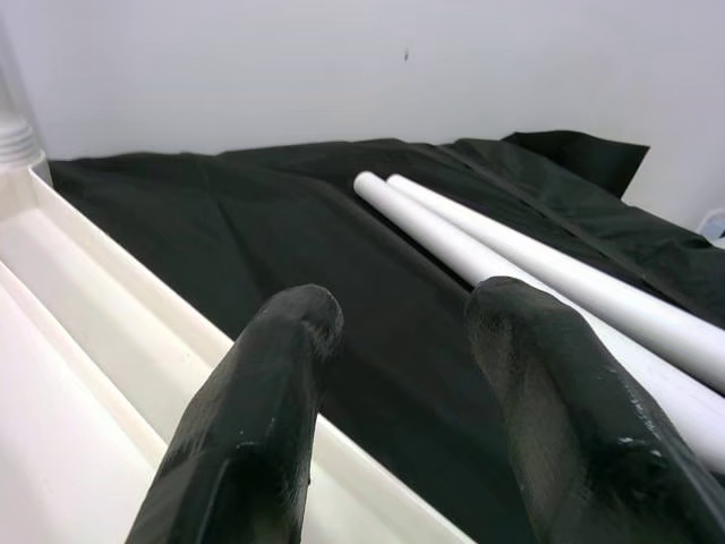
**Determine the distance from pixel 75,343 to pixel 86,212. (in mm) No need to be exact.**
Best guess: 146 mm.

**Between pixel 367,213 and pixel 145,287, which is nearer the lens?**
The closer one is pixel 145,287.

**Please give distance of pixel 564,227 from pixel 145,287. (in mm) No need to be exact.**
Just about 374 mm.

**How far from the camera would you say pixel 86,212 is? (in mm) No need to be exact.**
345 mm.

**Judging from the image, how far is pixel 496,173 from pixel 545,277? (in mm) No need to be exact.**
Straight line: 211 mm.

**I want to know how far pixel 496,173 is from the camera. (in mm) No need to be exact.**
Looks like 528 mm.

